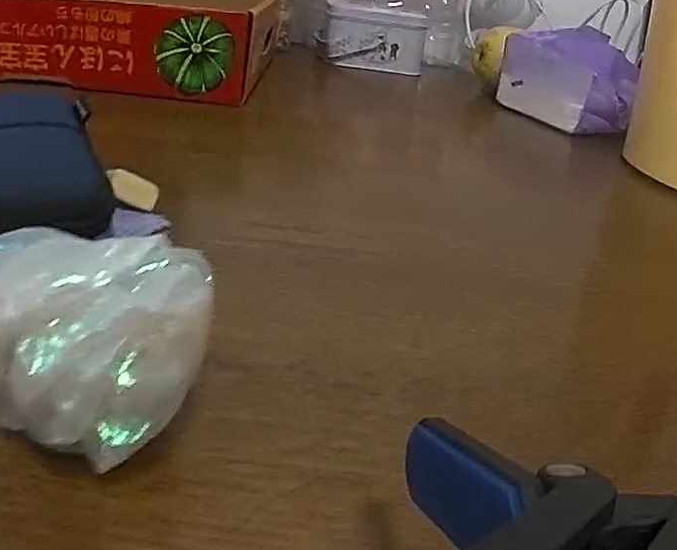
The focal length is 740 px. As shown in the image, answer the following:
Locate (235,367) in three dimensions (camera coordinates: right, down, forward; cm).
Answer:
(-3.2, 3.0, 23.3)

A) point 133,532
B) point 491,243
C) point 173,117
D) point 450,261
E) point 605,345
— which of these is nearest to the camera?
point 133,532

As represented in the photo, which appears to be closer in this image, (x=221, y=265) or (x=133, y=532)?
(x=133, y=532)

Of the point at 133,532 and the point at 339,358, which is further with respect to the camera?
the point at 339,358

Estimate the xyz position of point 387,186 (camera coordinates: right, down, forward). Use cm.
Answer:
(2.8, -4.9, 41.1)

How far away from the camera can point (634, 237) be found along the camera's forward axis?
406mm

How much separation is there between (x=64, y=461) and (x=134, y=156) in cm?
25.0

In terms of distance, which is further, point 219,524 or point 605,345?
point 605,345

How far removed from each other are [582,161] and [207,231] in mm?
330

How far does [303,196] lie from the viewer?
37.6 centimetres

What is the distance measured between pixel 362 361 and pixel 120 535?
10.9 cm

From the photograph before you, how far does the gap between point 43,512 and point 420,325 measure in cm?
15.8

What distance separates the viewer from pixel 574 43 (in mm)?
612

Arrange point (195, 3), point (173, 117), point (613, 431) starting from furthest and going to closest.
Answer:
point (195, 3) > point (173, 117) > point (613, 431)

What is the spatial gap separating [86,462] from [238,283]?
11.5 cm

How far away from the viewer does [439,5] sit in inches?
30.78

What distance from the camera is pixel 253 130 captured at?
474mm

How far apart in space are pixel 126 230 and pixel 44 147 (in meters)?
0.046

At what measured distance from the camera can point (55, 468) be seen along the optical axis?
17.6 centimetres

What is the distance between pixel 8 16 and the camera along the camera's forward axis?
1.593 ft

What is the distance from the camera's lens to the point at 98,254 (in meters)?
0.170

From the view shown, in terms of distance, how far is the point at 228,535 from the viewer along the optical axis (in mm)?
169

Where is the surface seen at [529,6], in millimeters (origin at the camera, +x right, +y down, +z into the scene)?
(223, -290, 763)
